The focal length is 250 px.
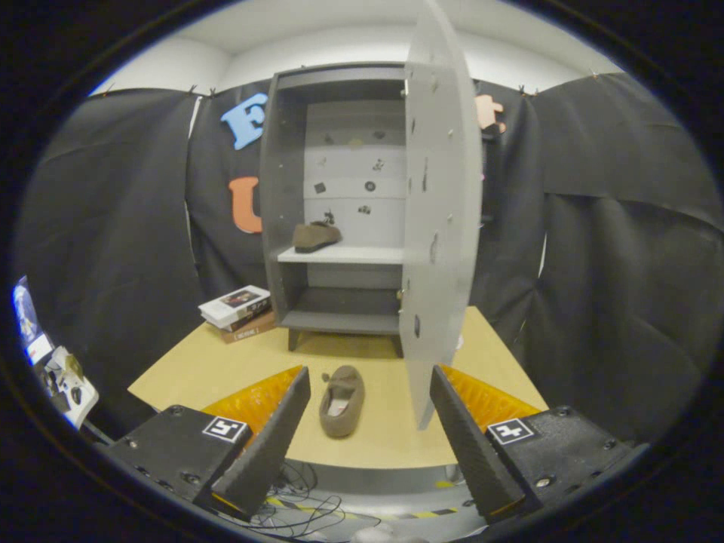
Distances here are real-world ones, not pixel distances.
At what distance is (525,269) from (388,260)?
939 mm

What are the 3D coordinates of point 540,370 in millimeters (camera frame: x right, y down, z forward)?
(940, 591, 950)

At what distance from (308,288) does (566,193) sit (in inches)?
49.99

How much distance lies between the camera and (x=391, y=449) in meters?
0.350

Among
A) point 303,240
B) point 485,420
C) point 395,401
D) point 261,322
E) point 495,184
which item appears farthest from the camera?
point 495,184

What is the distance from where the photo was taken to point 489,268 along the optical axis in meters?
1.149

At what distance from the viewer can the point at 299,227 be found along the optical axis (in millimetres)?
649

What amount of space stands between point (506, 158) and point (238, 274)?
150.9 centimetres

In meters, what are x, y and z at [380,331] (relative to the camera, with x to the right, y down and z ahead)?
(0.047, 0.176, 0.616)

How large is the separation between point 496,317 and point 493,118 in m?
1.252

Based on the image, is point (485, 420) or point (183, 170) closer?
point (485, 420)

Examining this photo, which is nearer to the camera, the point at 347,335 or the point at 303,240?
the point at 303,240

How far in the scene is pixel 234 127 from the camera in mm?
943

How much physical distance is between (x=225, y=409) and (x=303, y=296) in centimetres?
76.3

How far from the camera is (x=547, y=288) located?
39.79 inches

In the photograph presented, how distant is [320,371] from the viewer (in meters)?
0.622

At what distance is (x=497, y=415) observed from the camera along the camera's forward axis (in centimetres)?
7.9

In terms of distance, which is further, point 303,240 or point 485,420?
point 303,240

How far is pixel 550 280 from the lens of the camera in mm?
986

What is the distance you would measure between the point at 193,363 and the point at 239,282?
2.026ft

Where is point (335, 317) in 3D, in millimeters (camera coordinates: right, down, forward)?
(-76, 150, 685)

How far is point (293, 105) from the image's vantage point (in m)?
0.599

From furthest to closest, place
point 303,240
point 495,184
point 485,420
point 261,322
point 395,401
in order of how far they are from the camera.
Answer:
1. point 495,184
2. point 261,322
3. point 303,240
4. point 395,401
5. point 485,420
